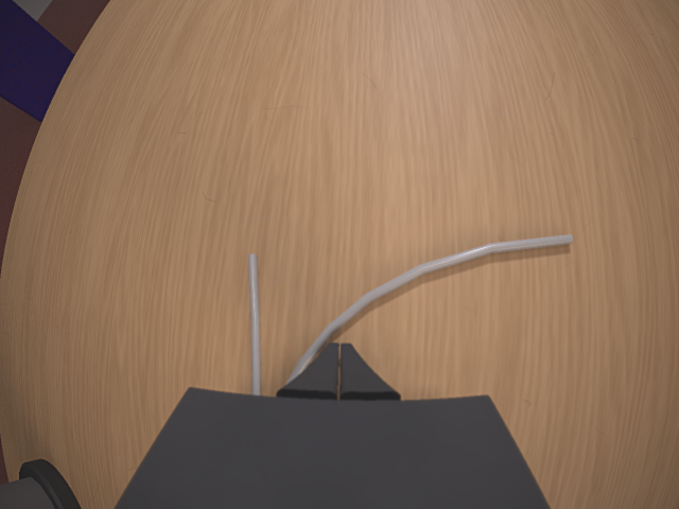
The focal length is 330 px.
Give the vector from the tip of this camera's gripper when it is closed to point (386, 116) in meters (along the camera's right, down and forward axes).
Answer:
(0.025, -0.118, 0.023)

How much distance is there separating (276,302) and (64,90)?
0.369 m

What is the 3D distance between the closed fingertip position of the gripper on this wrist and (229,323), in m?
0.058

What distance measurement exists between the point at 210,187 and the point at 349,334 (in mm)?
113

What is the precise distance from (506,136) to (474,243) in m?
0.063

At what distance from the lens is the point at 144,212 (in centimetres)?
18.5

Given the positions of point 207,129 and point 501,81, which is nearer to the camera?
point 501,81

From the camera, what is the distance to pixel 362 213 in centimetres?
15.8

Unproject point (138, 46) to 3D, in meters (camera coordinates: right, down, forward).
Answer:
(-0.194, -0.201, 0.235)

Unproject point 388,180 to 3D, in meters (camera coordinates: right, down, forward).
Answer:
(0.024, -0.036, 0.159)

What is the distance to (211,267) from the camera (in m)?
0.168

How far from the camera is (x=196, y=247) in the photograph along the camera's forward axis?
0.172 meters

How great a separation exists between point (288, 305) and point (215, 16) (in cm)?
25.0

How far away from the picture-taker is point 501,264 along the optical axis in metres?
0.141

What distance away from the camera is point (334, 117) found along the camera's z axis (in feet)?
0.567

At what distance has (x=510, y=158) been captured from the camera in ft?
0.492

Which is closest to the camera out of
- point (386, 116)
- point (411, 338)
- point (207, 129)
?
point (411, 338)

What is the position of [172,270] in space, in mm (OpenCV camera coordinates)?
(-95, 9, 172)

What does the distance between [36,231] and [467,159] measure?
0.345 metres

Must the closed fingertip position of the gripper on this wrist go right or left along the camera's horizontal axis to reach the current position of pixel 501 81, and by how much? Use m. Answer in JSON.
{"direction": "right", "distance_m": 0.094}

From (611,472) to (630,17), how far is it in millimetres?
339

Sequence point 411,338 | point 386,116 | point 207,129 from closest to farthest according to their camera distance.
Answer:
point 411,338 → point 386,116 → point 207,129

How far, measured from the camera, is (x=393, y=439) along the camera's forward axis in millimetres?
69

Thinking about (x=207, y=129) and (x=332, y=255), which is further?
(x=207, y=129)

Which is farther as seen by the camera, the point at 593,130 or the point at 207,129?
the point at 207,129

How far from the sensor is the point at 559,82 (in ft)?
0.502
